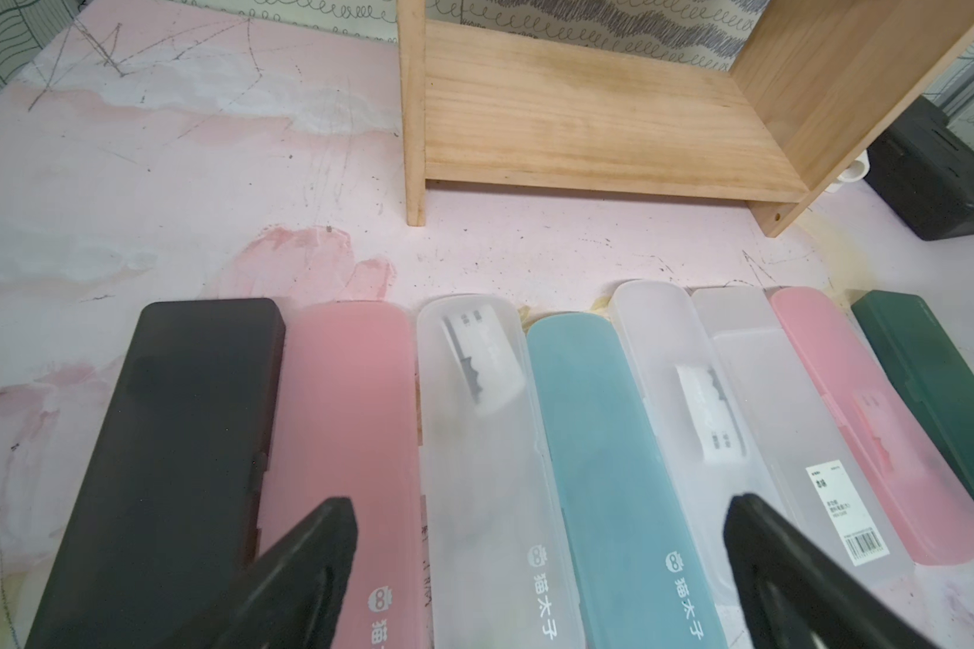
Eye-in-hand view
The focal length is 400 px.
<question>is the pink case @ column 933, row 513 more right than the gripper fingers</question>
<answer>Yes.</answer>
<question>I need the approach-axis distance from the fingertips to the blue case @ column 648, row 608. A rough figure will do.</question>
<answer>6 centimeters.</answer>
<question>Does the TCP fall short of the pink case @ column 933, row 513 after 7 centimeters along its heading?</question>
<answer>Yes.</answer>
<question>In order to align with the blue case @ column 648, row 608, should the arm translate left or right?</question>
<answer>Right.</answer>
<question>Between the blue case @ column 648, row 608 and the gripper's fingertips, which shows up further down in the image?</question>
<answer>The blue case @ column 648, row 608.</answer>
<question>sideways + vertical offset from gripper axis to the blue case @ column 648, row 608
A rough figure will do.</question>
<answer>Right: 6 centimeters, down: 15 centimeters.</answer>
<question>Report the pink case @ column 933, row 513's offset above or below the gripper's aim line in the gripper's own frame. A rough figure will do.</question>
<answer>Down: 18 centimeters.</answer>
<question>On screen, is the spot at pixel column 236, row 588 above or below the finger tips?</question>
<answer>Below.</answer>
